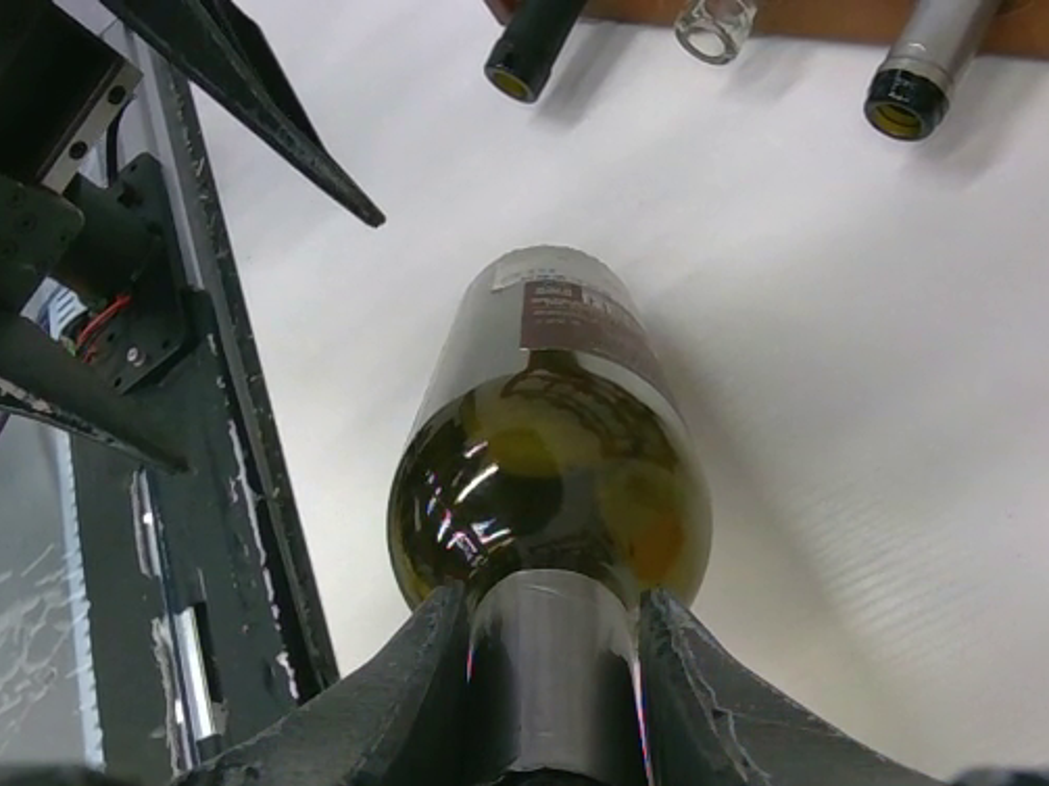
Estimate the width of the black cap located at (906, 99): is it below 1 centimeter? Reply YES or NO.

NO.

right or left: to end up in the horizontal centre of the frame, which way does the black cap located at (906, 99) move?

Left.

